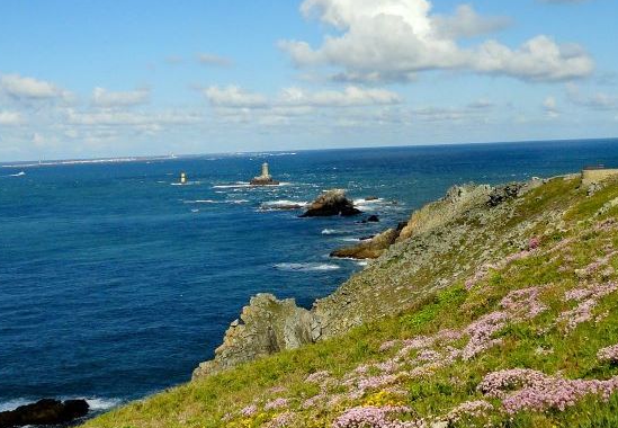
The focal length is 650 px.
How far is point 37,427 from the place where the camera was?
144ft

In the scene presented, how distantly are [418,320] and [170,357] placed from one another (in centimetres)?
3087

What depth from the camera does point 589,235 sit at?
33.2m

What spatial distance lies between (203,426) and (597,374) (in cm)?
1426

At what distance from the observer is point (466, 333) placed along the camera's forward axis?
2324 centimetres

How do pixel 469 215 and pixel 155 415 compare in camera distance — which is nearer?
pixel 155 415

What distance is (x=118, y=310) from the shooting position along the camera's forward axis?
69.4 m

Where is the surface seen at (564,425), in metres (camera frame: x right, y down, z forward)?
(4.20, 3.45, 12.41)

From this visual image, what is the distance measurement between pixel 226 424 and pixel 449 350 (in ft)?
25.3

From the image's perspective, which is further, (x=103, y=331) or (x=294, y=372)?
(x=103, y=331)

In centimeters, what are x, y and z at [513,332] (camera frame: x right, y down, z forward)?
(575, 328, 2060)

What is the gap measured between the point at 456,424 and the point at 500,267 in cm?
2220

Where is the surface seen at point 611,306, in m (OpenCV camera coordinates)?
(7.67, 2.24, 18.63)

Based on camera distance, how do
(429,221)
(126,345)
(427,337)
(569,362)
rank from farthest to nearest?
(429,221)
(126,345)
(427,337)
(569,362)

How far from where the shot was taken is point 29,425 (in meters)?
44.1

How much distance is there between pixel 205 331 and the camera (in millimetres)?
61823

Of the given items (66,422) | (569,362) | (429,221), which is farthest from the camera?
(429,221)

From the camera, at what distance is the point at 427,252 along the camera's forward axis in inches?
2330

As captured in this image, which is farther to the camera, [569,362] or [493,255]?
[493,255]

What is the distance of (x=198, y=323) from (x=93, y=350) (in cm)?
1054

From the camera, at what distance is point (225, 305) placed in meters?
70.4

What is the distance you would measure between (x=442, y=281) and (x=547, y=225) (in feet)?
25.2

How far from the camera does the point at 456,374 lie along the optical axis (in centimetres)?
1812
